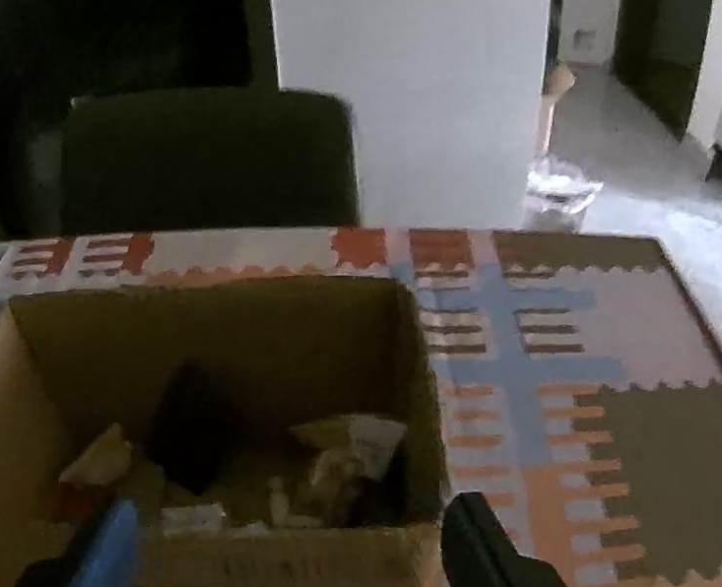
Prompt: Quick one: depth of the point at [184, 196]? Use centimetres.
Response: 67 centimeters

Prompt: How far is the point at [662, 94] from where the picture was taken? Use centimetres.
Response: 272 centimeters

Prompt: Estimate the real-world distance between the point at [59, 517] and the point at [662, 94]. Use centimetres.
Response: 318 centimeters

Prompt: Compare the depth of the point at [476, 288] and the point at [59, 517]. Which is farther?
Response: the point at [476, 288]

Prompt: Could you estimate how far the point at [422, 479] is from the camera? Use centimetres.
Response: 28 centimeters

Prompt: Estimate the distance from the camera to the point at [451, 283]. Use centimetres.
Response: 56 centimeters

